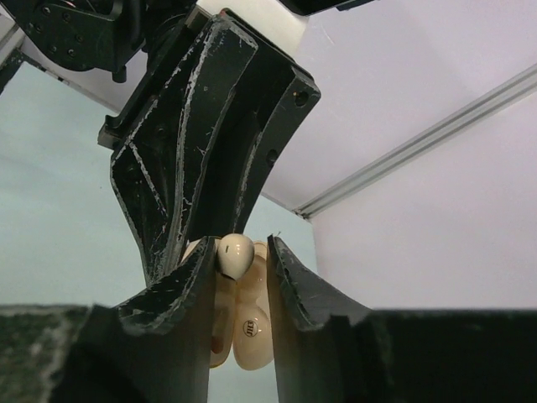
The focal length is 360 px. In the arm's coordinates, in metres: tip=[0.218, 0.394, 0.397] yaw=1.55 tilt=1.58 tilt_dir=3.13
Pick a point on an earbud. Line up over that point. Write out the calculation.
Earbud: at (236, 248)
Where the gripper would land: (241, 244)
Error right in the image ≈ -0.008 m
Error up in the image ≈ -0.008 m
Image right, in the arm's axes = (cos(yaw), sin(yaw)) = (cos(1.55), sin(1.55)) = (0.021, 1.000)
Image up, in the arm's axes = (-sin(yaw), cos(yaw)) = (-1.000, 0.021)
Move = error right · image right + error up · image up = -0.008 · (0.021, 1.000) + (-0.008) · (-1.000, 0.021) = (0.008, -0.008) m
Target = tip + move = (0.218, 0.394) + (0.008, -0.008) = (0.226, 0.386) m
Distance to move = √(0.008² + (-0.008)²) = 0.011 m
Lined up to begin with (within 0.02 m)? 0.011 < 0.02, so yes
